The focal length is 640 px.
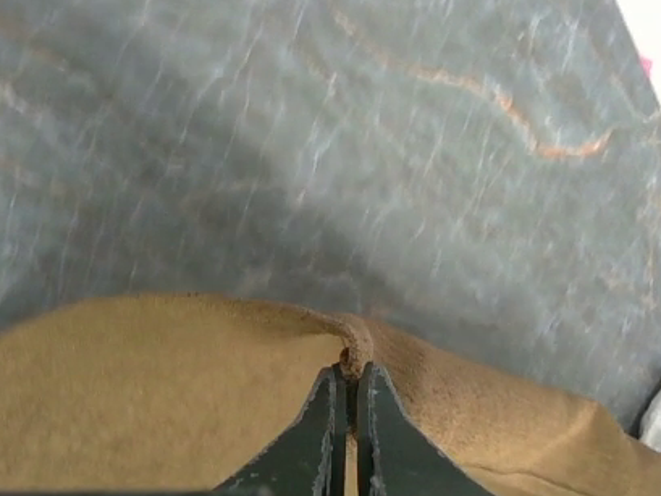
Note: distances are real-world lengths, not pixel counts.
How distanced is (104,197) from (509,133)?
239mm

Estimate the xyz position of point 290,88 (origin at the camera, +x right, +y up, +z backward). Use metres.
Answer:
(-0.018, 0.073, -0.301)

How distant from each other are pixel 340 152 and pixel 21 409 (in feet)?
0.600

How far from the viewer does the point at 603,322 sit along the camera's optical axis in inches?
18.76

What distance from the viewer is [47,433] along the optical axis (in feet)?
0.825

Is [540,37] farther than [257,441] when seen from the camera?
Yes

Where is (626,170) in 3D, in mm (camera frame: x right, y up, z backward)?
(216, 57, -457)

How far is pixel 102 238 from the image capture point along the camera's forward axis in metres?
0.266

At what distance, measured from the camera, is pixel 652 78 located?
456 millimetres

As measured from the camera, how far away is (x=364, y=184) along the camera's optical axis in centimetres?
33.3

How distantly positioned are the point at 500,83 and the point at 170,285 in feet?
0.728

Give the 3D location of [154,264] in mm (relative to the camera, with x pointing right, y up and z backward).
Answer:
(-76, -7, -279)

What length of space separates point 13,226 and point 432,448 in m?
0.210

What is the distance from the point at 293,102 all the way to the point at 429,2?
96mm

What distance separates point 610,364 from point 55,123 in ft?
1.422

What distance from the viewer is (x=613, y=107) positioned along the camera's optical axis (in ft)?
1.426

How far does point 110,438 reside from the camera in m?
0.263

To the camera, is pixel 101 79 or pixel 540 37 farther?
pixel 540 37

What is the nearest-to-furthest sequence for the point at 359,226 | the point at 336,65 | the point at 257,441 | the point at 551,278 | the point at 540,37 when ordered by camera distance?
1. the point at 257,441
2. the point at 336,65
3. the point at 359,226
4. the point at 540,37
5. the point at 551,278

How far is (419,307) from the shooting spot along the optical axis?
369mm

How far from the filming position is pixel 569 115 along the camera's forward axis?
0.412 meters

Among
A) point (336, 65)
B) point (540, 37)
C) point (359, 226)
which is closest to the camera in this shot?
point (336, 65)

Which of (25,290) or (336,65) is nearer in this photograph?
(25,290)
